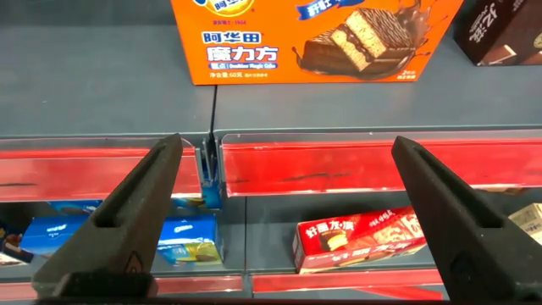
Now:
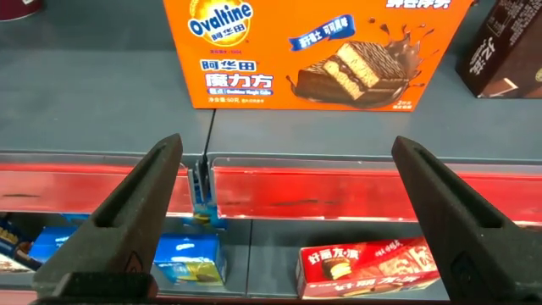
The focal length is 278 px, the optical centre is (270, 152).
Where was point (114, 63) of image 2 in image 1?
[101, 39]
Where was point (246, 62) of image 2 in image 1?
[251, 33]
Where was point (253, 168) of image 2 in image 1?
[264, 144]
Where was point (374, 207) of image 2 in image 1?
[382, 177]
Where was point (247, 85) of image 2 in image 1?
[251, 58]
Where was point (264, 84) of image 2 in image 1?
[269, 57]
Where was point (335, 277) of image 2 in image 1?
[332, 248]
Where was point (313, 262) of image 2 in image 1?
[311, 235]
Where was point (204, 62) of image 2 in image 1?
[206, 34]
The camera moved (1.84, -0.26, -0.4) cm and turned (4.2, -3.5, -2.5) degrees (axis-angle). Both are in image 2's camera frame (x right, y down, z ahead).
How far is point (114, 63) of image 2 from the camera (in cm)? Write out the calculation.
Match in image 1: (101, 39)
Lens distortion: small
Corrected for the turn = (101, 39) rotated by (-4.2, 3.5, 2.5) degrees = (132, 59)
Parallax in x = 132 - 114 = 18 px
Pixels from centre = 132 - 270 = -138 px
Depth = (focal length * move right - pixels from centre * move ahead) / parallax = (278 * 1.84 - (-138) * (-0.4)) / 18 = (511.52 - 55.2) / 18 = 456.32 / 18 = 25.4 cm
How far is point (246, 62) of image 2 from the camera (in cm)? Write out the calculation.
Match in image 1: (251, 33)
Lens distortion: small
Corrected for the turn = (251, 33) rotated by (-4.2, 3.5, 2.5) degrees = (273, 56)
Parallax in x = 273 - 246 = 27 px
Pixels from centre = 273 - 270 = 3 px
Depth = (focal length * move right - pixels from centre * move ahead) / parallax = (278 * 1.84 - 3 * (-0.4)) / 27 = (511.52 - (-1.2)) / 27 = 512.72 / 27 = 19.0 cm
